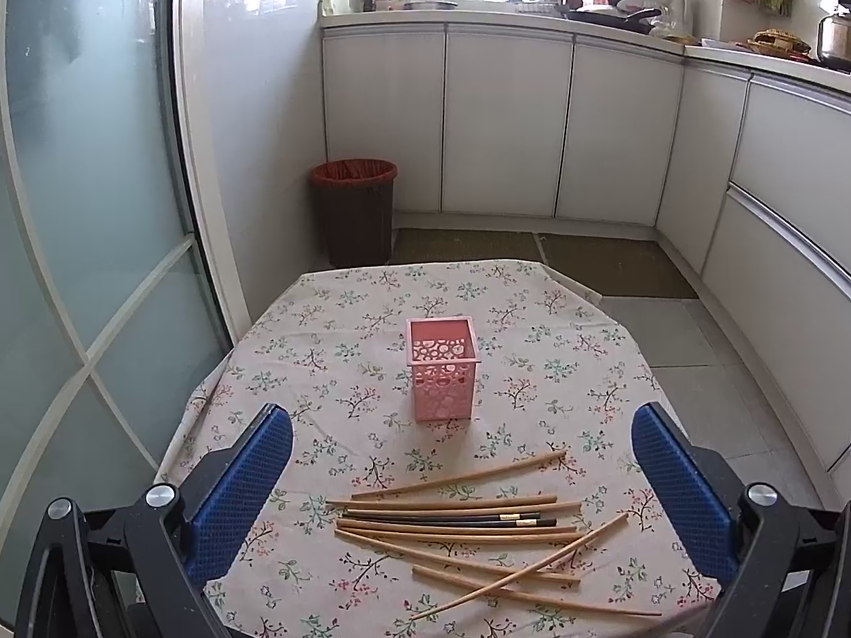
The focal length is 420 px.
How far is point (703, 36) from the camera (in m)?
1.308
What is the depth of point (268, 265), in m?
1.008
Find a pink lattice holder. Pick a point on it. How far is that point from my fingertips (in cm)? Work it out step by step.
Where the fingertips would meet: at (464, 401), depth ~ 13.1 cm
Pink lattice holder: at (443, 358), depth ~ 39.1 cm
Ahead = object depth - fingertip depth = 39.1 - 13.1 = 26.0 cm
Right of the fingertips ~ -2.0 cm
Down from the fingertips ~ 2.7 cm
Distance = sqrt(ahead**2 + right**2 + down**2) = sqrt(26.0**2 + (-2.0)**2 + 2.7**2) = 26.2 cm
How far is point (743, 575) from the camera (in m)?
0.044
